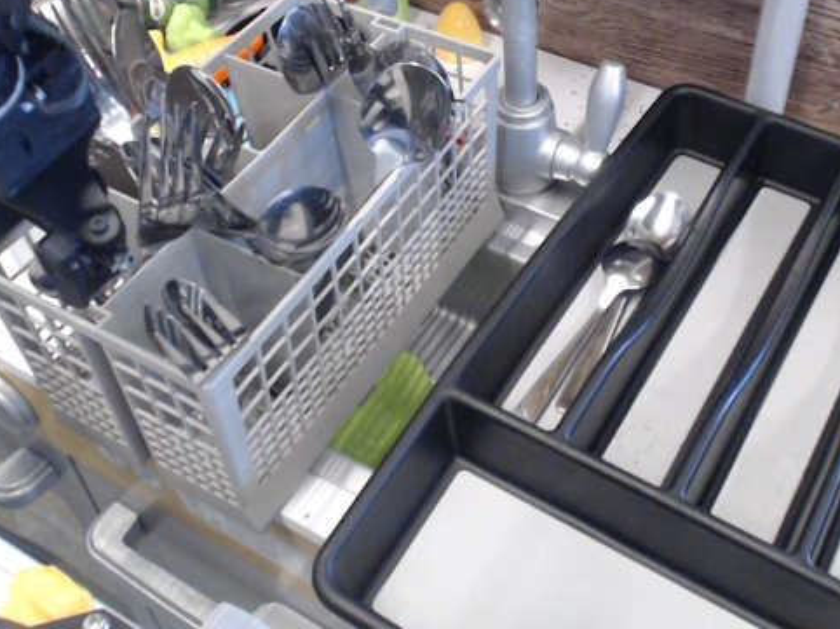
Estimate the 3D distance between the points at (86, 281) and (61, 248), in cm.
3.8
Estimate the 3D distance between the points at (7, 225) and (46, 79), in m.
0.106
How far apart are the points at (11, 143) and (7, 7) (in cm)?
5.1
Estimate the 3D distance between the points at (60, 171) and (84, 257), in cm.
3.2
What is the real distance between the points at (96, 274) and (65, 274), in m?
0.032
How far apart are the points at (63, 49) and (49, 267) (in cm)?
8.3
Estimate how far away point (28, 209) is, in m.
0.363
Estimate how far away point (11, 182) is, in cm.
36.1
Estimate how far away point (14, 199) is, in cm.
36.5
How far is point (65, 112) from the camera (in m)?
0.367
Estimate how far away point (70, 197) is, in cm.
36.7
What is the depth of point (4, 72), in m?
0.338
